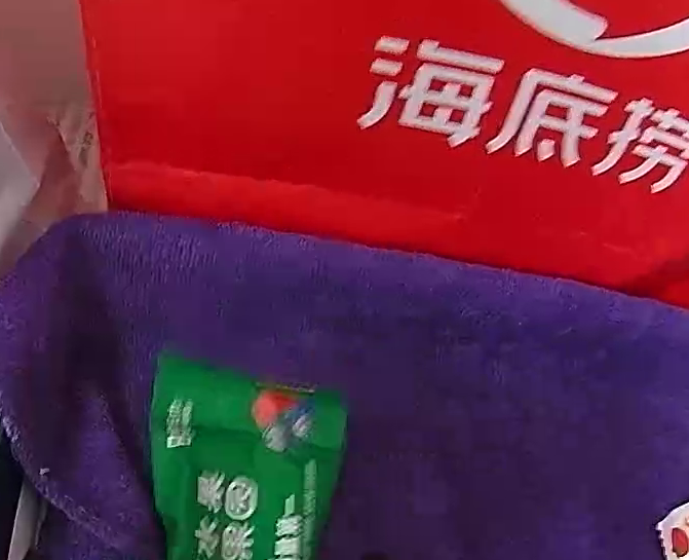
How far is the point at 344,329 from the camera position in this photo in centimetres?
18.6

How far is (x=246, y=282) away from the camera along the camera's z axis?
17.5cm

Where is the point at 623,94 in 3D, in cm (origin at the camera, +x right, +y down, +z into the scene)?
(7.3, -4.9, 14.6)

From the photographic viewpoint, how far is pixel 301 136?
0.519 ft

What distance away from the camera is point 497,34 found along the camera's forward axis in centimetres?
13.5

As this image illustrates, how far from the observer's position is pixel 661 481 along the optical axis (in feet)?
0.646

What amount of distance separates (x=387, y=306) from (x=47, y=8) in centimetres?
15.1

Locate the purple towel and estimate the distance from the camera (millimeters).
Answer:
[505,412], 196 millimeters

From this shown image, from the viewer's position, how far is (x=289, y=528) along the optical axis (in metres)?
0.153

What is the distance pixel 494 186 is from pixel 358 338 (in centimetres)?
6.0

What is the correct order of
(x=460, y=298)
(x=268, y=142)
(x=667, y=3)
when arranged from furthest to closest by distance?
(x=460, y=298) → (x=268, y=142) → (x=667, y=3)

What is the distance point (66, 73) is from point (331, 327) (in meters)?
0.116

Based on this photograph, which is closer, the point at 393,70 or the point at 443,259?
the point at 393,70

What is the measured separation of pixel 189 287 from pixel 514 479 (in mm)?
113

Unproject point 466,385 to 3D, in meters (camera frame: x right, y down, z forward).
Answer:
(0.039, 0.032, 0.196)

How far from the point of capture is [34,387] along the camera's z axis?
13.7cm

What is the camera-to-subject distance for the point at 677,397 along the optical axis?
0.213m
